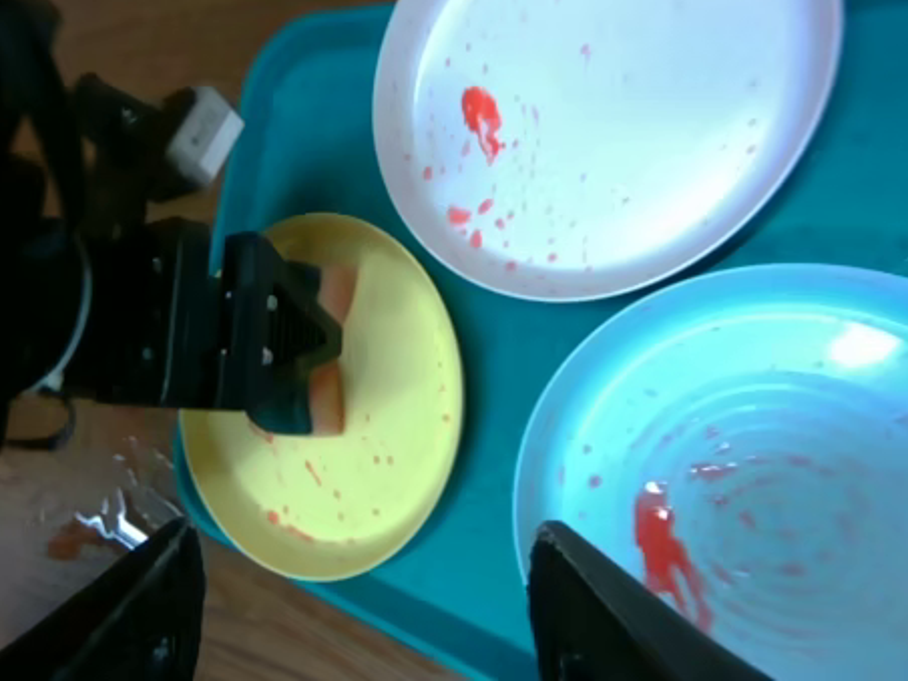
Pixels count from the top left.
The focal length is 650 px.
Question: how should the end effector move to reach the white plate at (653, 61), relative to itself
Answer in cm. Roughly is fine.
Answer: Estimate: 12 cm right, 6 cm up and 22 cm forward.

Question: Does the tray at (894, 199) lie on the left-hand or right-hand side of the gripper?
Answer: Looks like right.

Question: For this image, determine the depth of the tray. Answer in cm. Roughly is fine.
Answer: Close to 22 cm.

